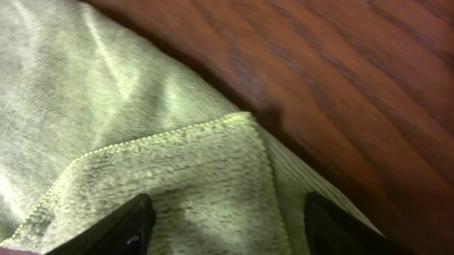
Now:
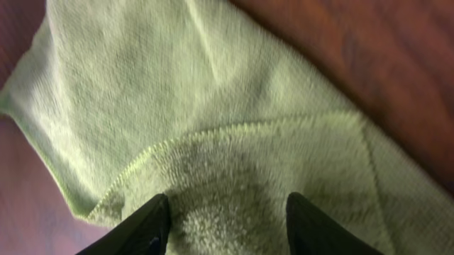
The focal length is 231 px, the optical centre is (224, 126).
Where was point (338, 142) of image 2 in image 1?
[226, 144]
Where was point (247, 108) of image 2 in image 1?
[146, 121]
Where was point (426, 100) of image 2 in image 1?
[301, 97]
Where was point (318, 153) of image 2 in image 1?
[210, 156]
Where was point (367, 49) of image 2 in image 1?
[249, 57]
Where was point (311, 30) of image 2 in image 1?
[202, 46]
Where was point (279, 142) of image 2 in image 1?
[174, 150]
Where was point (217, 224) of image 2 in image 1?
hidden
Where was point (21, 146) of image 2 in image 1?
out of view
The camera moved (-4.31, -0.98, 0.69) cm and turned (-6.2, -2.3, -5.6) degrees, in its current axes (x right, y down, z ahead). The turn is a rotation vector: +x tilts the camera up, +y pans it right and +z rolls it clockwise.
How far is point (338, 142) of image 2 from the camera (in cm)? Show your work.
In image 1: (226, 144)
Lens distortion: small
Corrected for the turn = (226, 144) rotated by (6.2, 2.3, 5.6) degrees = (235, 120)
Disparity in x = 235 - 338 = -103 px
Pixels from centre = 235 - 224 = 11 px
Depth = (focal length * move right - pixels from centre * move ahead) / disparity = (231 * (-4.31) - 11 * 0.69) / (-103) = (-995.61 - 7.59) / (-103) = -1003.2 / (-103) = 9.7 cm
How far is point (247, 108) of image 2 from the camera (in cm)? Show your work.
In image 1: (146, 121)
Lens distortion: small
Corrected for the turn = (146, 121) rotated by (6.2, 2.3, 5.6) degrees = (158, 89)
Disparity in x = 158 - 247 = -89 px
Pixels from centre = 158 - 224 = -66 px
Depth = (focal length * move right - pixels from centre * move ahead) / disparity = (231 * (-4.31) - (-66) * 0.69) / (-89) = (-995.61 - (-45.54)) / (-89) = -950.07 / (-89) = 10.7 cm
